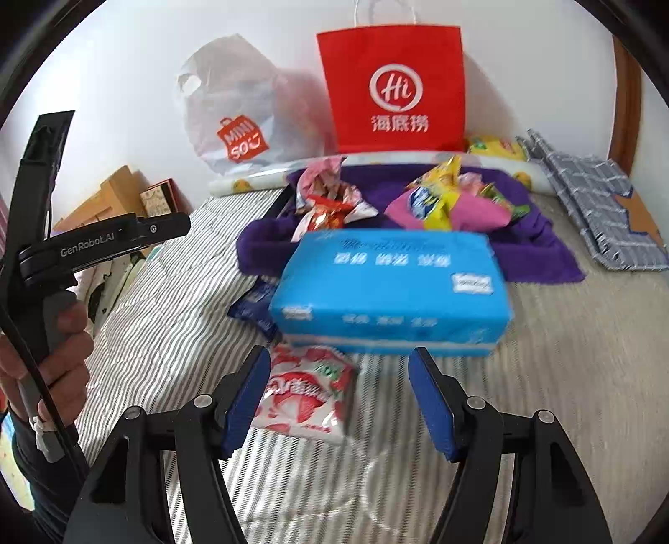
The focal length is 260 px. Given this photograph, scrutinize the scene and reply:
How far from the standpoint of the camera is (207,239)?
362mm

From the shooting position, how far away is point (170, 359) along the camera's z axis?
21.0cm

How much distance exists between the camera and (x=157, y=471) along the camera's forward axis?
5.0cm

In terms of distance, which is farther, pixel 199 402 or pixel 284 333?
pixel 284 333

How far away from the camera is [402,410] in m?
0.155

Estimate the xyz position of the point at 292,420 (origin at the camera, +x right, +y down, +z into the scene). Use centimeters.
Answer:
(-3.1, 8.8, 14.9)

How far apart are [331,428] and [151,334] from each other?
0.235 metres

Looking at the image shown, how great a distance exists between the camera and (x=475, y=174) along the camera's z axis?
12.46 inches

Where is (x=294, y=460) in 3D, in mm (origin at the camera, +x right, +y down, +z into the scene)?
(-30, 116, 141)

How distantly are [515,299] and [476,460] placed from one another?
7.94 inches

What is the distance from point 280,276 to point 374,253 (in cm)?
12.8

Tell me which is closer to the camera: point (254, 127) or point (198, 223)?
point (254, 127)

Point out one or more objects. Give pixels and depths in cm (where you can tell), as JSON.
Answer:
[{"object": "blue tissue pack", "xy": [393, 289], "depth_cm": 15.5}, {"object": "dark blue snack packet", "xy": [255, 306], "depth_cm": 22.2}, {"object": "red-and-white strawberry packet", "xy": [305, 393], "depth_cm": 15.1}, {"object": "white Miniso plastic bag", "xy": [234, 113], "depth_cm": 34.7}, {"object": "folded checked cloth", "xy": [602, 214]}, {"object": "red paper bag", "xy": [393, 88], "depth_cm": 31.7}]

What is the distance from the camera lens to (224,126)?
372mm

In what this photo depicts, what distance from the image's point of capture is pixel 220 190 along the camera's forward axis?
44.9 centimetres

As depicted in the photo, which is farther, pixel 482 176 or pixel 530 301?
pixel 482 176

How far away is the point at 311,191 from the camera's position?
306mm

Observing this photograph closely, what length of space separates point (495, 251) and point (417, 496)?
0.203 m
